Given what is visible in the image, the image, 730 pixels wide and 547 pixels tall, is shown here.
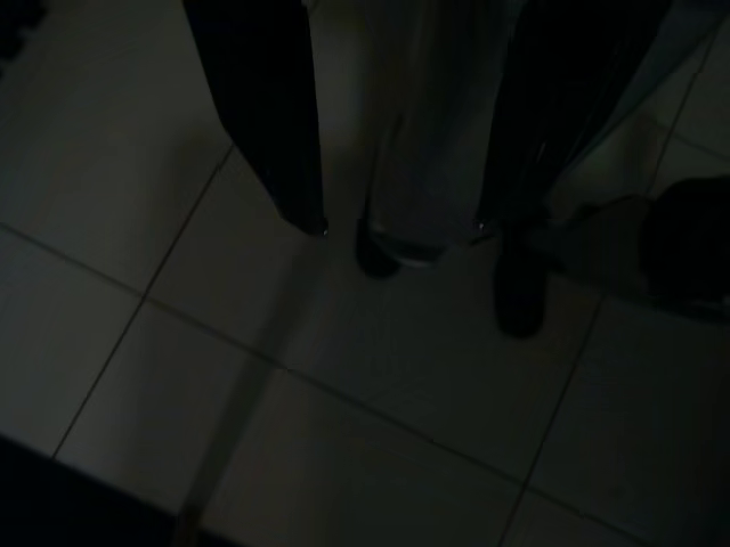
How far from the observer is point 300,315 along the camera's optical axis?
25.13 inches

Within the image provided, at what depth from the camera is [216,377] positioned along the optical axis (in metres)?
0.621

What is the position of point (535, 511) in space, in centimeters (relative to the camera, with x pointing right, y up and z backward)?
(24.1, -32.7, -64.2)

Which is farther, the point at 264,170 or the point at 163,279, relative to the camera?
the point at 163,279

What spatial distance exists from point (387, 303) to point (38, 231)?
19.45 inches

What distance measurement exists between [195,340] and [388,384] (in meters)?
0.273

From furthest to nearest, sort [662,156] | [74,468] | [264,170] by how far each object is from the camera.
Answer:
[662,156], [74,468], [264,170]

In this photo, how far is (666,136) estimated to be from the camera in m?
0.712

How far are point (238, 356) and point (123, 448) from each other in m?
0.191

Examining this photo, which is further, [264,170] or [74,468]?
[74,468]

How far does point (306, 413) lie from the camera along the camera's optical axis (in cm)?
62.7

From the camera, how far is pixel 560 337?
0.658 m

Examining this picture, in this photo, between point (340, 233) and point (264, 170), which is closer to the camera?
point (264, 170)

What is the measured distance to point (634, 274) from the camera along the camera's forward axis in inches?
15.53

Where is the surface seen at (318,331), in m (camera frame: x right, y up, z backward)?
(-0.065, -0.070, -0.638)

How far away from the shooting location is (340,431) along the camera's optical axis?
628 millimetres

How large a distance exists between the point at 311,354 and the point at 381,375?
0.333 feet

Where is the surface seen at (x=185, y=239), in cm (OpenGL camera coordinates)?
(-25.3, 5.8, -63.8)

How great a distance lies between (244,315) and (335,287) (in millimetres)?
132

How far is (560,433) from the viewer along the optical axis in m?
0.652

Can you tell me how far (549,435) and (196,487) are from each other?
49.4 centimetres

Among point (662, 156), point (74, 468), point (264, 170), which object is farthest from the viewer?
point (662, 156)

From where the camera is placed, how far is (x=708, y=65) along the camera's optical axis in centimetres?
72.7
